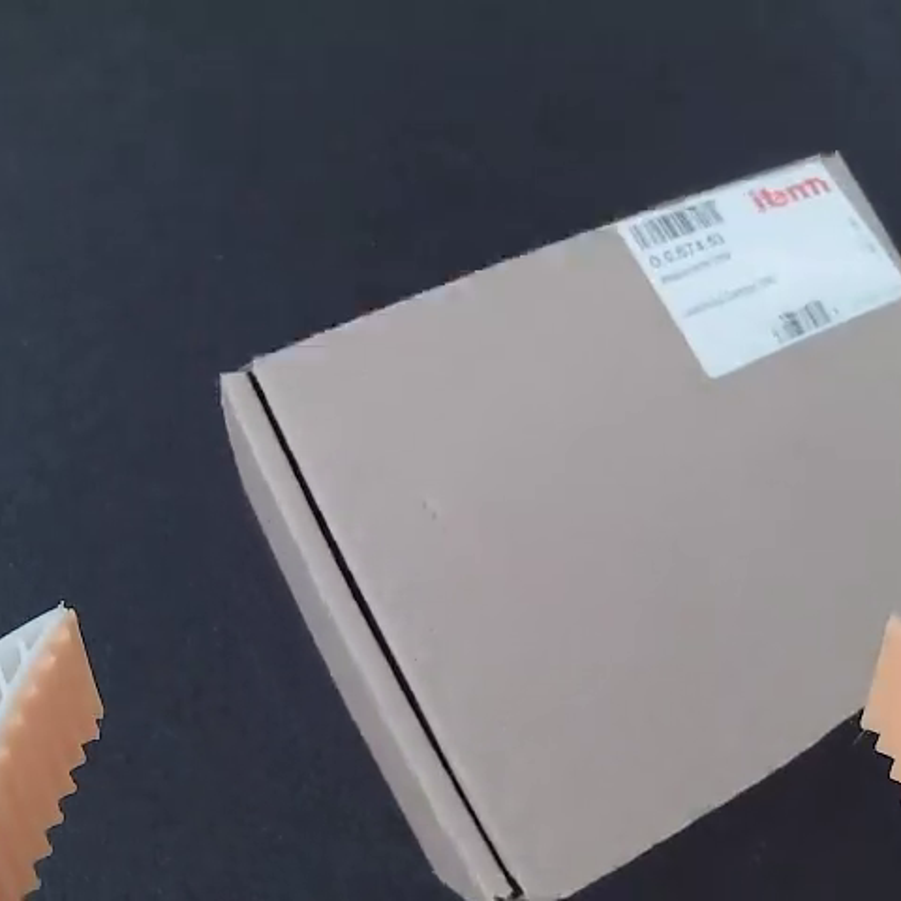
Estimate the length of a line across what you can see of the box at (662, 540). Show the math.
Real size ~ 12.9 cm
Opposite edges: (512, 260), (783, 764)
Size in pixels = sqrt((783 - 512)**2 + (764 - 260)**2) = 572 px
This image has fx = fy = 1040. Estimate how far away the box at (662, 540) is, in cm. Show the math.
Depth = focal length * real size / size in pixels = 1040 * 12.9 / 572 = 23.5 cm
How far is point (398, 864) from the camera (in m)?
0.280
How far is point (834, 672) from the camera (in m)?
0.218
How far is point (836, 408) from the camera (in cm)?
23.8
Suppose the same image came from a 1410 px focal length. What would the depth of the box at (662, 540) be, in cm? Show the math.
Depth = focal length * real size / size in pixels = 1410 * 12.9 / 572 = 31.8 cm
